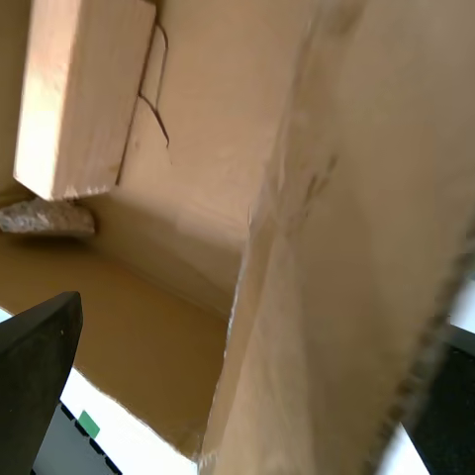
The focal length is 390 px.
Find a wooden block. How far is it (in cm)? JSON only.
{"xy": [87, 48], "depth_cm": 20.6}
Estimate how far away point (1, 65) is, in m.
0.253
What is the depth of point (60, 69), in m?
0.205
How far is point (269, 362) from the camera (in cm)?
8.3
